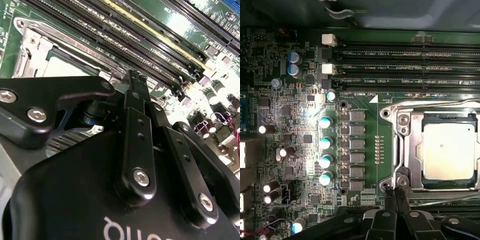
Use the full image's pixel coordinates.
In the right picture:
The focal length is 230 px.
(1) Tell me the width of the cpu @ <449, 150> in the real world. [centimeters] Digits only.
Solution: 4.1
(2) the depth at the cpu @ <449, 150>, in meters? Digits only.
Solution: 0.172
